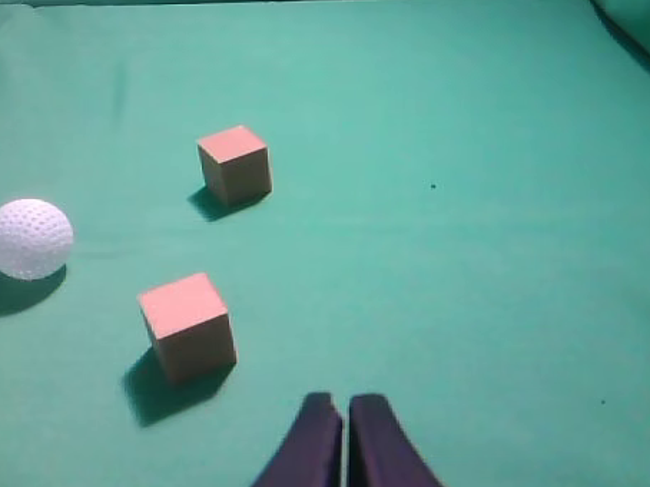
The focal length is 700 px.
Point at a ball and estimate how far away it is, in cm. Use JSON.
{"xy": [29, 231], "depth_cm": 33.8}
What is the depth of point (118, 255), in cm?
38.1
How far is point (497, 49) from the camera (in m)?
0.598
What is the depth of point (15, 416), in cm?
29.5
